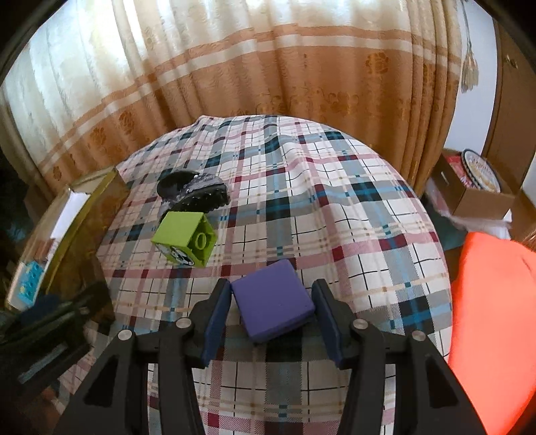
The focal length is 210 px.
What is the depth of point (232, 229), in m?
0.172
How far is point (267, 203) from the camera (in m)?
0.181
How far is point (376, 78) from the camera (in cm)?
43.5
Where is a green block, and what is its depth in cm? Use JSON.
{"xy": [185, 236], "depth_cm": 13.5}
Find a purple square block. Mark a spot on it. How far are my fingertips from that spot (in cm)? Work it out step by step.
Where the fingertips would meet: at (272, 287), depth ≈ 12.9 cm
Purple square block: at (274, 302), depth ≈ 10.4 cm
Ahead = object depth - fingertip depth = 10.4 - 12.9 = -2.5 cm
Right of the fingertips ≈ 0.1 cm
Down from the fingertips ≈ 0.2 cm
Distance = √(ahead² + right² + down²) = √((-2.5)² + 0.1² + 0.2²) = 2.5 cm
